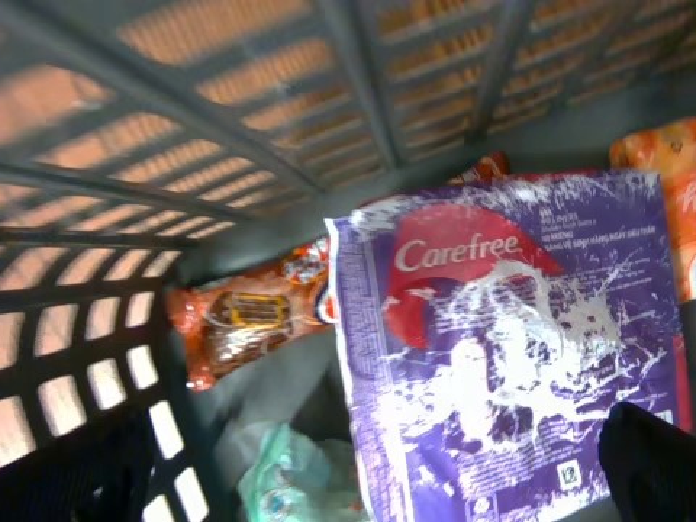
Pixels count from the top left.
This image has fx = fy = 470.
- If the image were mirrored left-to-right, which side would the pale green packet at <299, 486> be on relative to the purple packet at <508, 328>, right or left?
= right
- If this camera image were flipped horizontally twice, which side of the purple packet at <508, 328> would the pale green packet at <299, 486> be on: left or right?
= left
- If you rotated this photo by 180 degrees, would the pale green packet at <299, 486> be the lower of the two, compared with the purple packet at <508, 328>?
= no
